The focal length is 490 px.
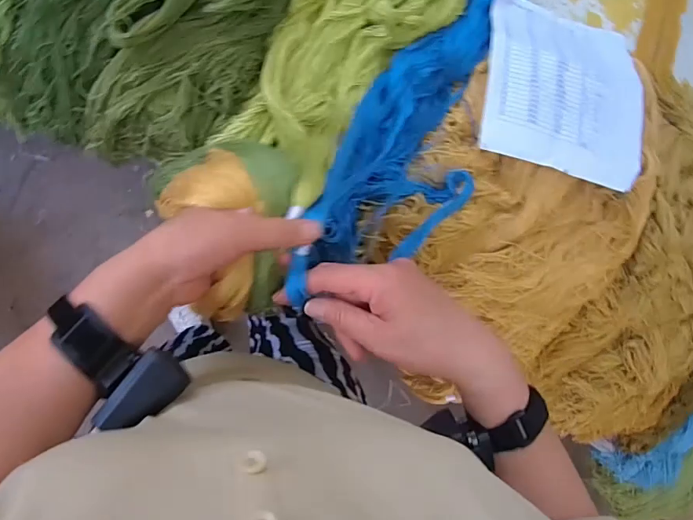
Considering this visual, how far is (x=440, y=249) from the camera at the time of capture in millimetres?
548

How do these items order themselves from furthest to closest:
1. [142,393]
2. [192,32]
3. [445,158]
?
[445,158]
[192,32]
[142,393]

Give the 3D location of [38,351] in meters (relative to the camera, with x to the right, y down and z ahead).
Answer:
(-0.188, 0.056, 0.251)

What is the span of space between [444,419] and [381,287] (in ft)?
0.34

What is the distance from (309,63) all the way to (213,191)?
266mm

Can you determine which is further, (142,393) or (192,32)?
(192,32)

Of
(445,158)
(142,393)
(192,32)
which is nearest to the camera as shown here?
(142,393)

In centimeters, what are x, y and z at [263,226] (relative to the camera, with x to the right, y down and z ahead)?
(-5.6, -2.3, 32.5)

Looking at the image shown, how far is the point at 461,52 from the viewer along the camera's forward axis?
56.2 cm

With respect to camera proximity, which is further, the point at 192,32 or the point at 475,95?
the point at 475,95

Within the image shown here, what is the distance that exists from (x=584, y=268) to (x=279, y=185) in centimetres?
42.5

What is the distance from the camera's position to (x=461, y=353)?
1.005 ft

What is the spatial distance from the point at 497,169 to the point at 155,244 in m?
0.42

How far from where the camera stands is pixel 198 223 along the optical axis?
305mm

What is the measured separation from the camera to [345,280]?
334 mm

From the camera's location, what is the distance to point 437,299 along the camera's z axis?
31.3cm

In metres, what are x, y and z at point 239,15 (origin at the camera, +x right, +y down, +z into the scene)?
(-0.103, -0.264, 0.463)

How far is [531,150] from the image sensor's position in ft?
1.70

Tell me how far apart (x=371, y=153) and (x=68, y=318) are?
1.230 feet

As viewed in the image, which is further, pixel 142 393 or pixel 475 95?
pixel 475 95

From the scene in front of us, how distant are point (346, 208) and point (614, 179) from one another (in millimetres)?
323

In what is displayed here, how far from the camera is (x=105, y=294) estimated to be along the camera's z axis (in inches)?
10.93

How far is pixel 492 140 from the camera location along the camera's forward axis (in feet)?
1.72
